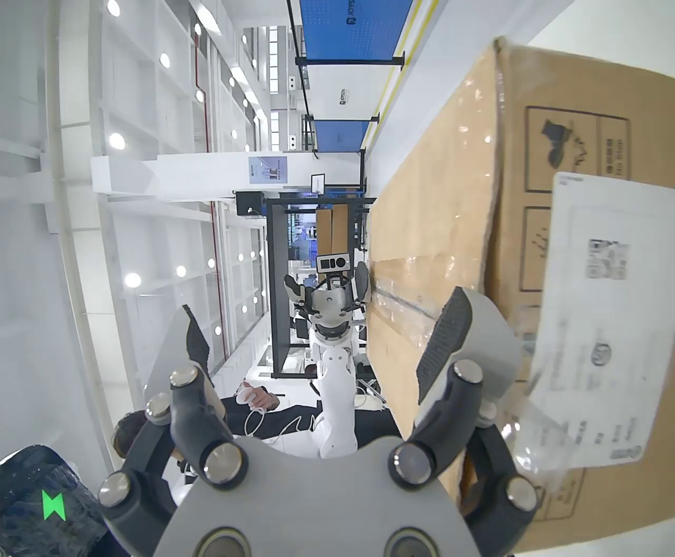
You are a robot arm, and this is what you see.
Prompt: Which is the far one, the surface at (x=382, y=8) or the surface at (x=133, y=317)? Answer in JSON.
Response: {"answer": "surface at (x=133, y=317)"}

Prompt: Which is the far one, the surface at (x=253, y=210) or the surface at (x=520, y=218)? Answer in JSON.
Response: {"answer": "surface at (x=253, y=210)"}

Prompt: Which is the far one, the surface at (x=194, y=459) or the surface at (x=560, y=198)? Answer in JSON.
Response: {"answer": "surface at (x=560, y=198)"}

